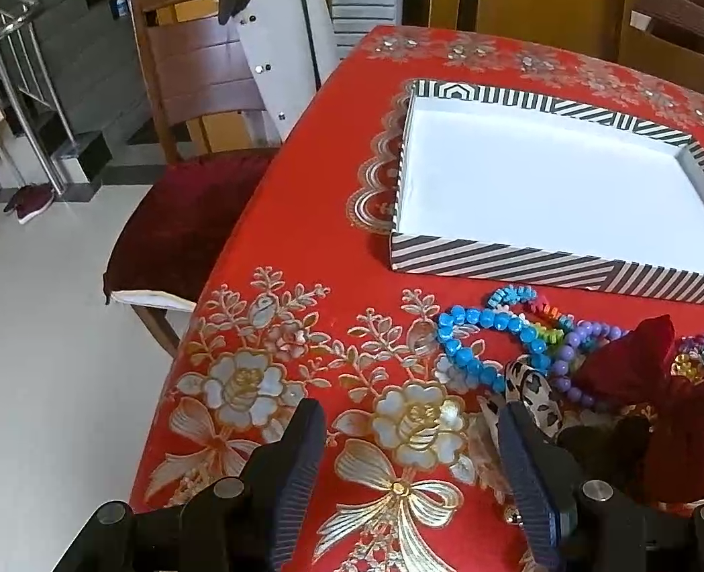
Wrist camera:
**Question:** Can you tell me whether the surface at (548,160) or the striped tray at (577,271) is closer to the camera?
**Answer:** the striped tray at (577,271)

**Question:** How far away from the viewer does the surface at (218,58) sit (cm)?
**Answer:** 79.8 centimetres

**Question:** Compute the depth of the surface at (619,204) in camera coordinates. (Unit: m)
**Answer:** 0.303 metres

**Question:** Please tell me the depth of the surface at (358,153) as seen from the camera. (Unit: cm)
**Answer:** 36.0 centimetres

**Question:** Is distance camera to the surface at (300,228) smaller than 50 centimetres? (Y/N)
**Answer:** Y

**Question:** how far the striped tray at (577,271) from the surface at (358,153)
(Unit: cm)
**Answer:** 21.5 centimetres

